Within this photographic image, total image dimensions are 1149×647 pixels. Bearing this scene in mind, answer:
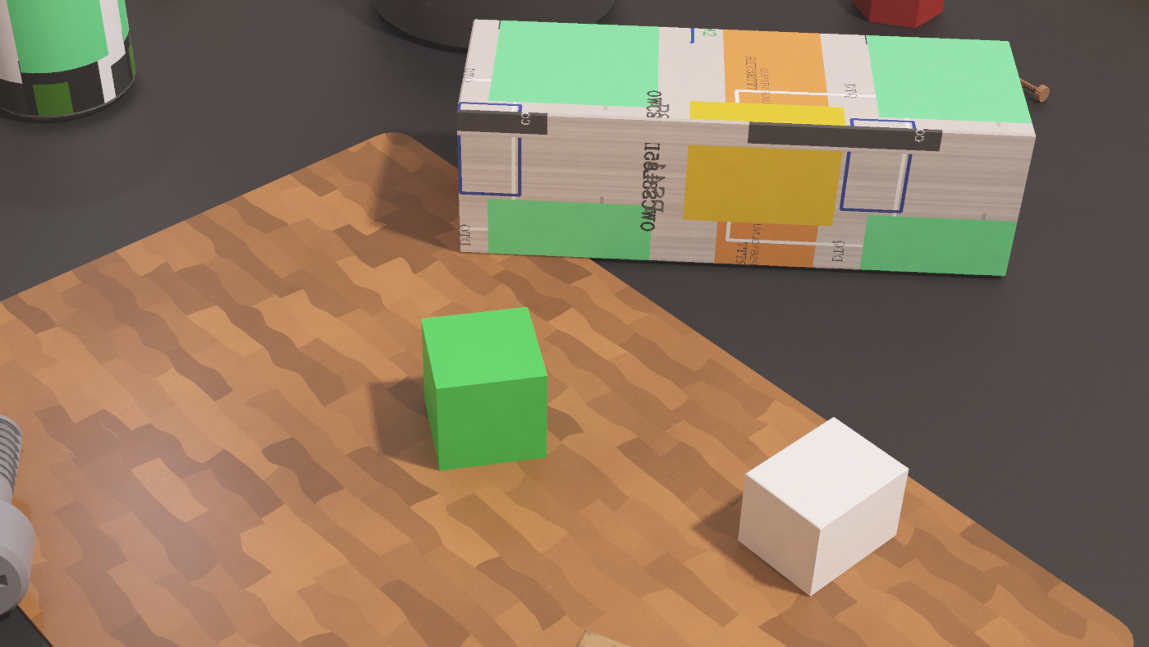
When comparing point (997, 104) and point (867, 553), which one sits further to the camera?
point (997, 104)

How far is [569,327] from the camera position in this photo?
0.66 metres

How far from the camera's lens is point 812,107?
25.87 inches

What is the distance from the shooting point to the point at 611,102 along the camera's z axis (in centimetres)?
65.7

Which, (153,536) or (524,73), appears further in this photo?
(524,73)

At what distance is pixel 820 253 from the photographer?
0.68m

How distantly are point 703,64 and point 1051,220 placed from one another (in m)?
0.16

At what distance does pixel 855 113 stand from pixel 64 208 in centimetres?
31.9

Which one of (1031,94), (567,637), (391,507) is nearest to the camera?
(567,637)

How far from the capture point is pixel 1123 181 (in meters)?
0.74

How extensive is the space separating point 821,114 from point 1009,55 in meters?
0.09

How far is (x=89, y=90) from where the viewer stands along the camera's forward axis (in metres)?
0.76

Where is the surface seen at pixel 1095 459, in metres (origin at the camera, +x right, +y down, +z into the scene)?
(0.181, 0.047, 0.610)

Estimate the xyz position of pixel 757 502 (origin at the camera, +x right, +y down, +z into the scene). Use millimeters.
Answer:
(58, 57, 556)

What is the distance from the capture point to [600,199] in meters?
0.67

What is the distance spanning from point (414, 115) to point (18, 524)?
0.984 feet

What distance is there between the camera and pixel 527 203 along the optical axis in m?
0.68
